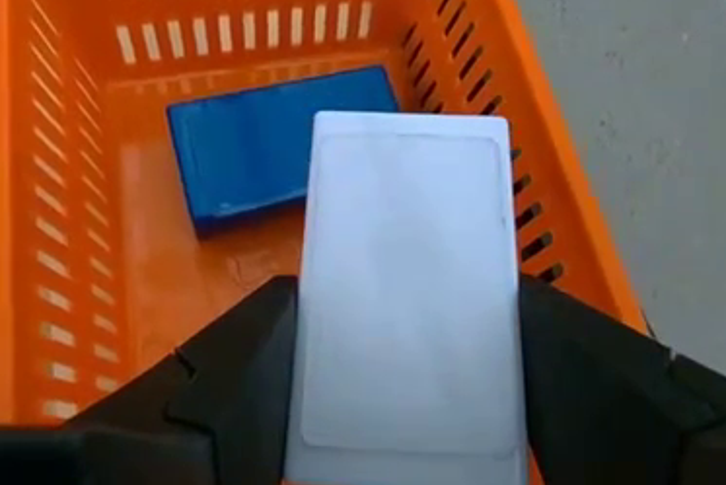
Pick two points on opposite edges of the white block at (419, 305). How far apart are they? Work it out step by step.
True span ≈ 3.1 cm
Opposite edges: (301, 301), (515, 310)
Span in the image = √((515 - 301)² + (310 - 301)²) = 214 px
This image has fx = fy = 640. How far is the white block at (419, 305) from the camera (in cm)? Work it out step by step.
Distance from the camera = focal length × true span / span in the image = 640 × 3.1 / 214 = 9.3 cm
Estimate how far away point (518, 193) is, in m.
0.138
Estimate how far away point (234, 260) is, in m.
0.164
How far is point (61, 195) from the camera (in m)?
0.137
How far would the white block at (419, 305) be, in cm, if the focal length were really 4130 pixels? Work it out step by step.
Distance from the camera = focal length × true span / span in the image = 4130 × 3.1 / 214 = 59.8 cm
